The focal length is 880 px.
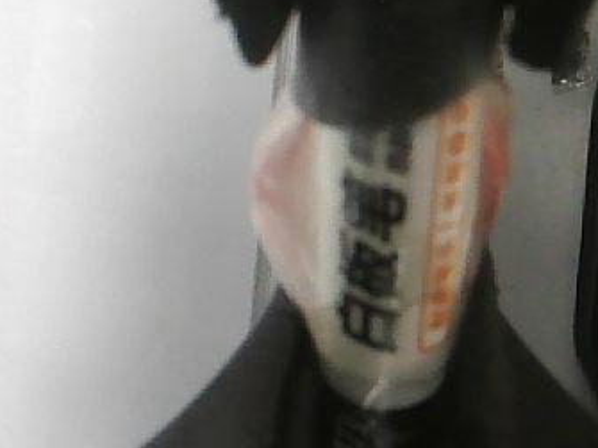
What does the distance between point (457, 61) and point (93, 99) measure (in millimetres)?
266

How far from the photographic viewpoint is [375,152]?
7.5 centimetres

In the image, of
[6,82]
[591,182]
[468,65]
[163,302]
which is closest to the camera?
[468,65]

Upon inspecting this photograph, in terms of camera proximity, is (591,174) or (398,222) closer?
(398,222)

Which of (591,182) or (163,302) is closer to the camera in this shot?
(163,302)

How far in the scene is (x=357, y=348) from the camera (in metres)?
0.09

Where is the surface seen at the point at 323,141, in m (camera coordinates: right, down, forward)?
(0.002, -0.007, 0.078)

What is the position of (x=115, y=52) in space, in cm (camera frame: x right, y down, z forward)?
(-6.6, -6.2, 32.3)

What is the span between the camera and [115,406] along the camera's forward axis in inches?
12.97

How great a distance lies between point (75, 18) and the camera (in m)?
0.31

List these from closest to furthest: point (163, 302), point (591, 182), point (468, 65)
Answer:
1. point (468, 65)
2. point (163, 302)
3. point (591, 182)

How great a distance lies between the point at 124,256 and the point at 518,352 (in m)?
0.25

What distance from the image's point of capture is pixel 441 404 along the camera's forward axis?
9.3cm

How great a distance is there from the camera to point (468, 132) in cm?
7.3

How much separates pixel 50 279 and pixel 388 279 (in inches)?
9.90

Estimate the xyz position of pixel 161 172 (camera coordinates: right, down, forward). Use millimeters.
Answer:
(-51, -20, 337)

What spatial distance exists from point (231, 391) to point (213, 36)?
0.28 meters

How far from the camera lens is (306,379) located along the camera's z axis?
0.09 m

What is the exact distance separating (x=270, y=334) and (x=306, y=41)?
3.7 centimetres

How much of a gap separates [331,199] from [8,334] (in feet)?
0.82

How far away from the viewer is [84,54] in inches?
12.39

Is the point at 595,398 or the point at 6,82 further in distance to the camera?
the point at 595,398

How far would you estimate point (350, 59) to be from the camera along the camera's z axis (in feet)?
0.23
